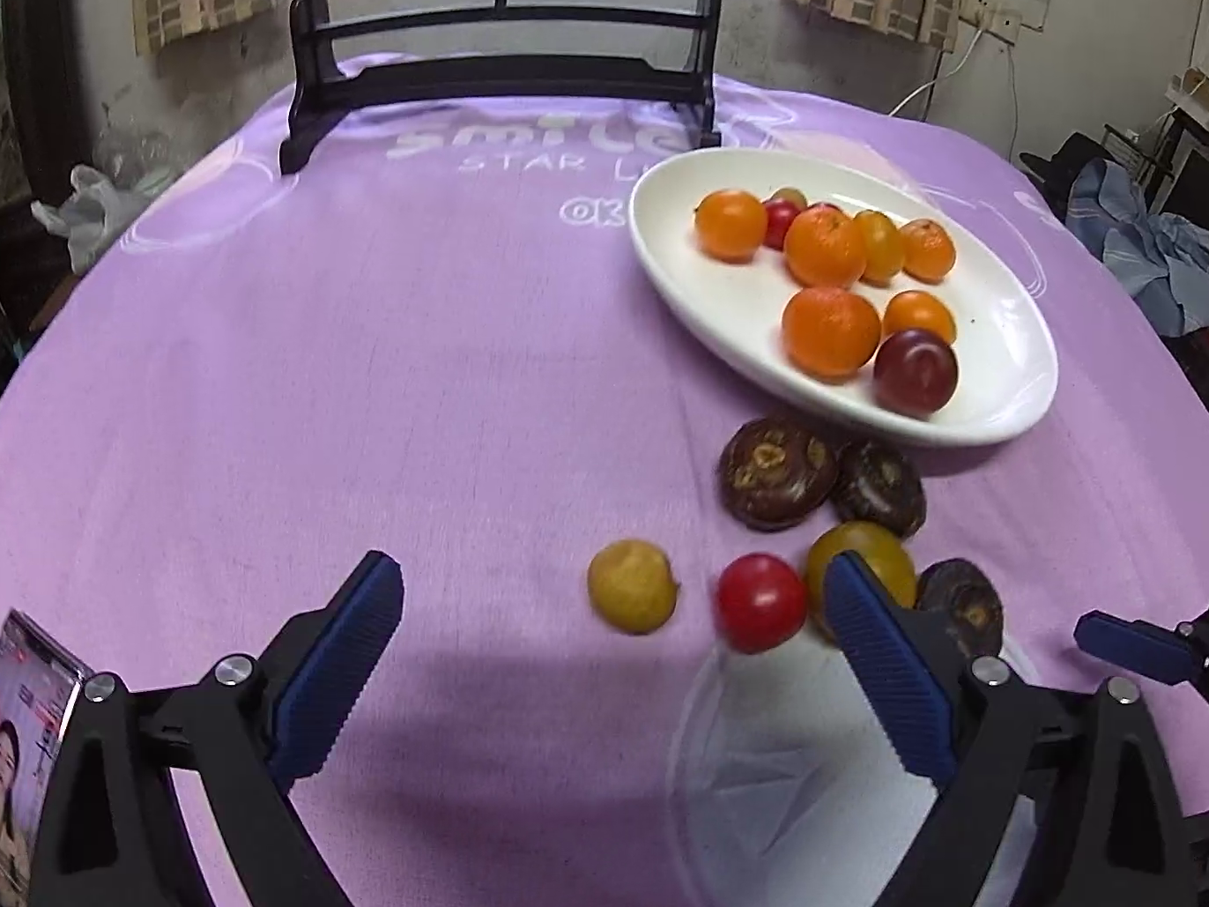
the yellow-green fruit at (631, 583) distance to camera	15 centimetres
farther from lens, the red tomato at (759, 599) or the purple cloth at (416, 349)	the purple cloth
sensor-to-white plate at (730, 305) distance	26 centimetres
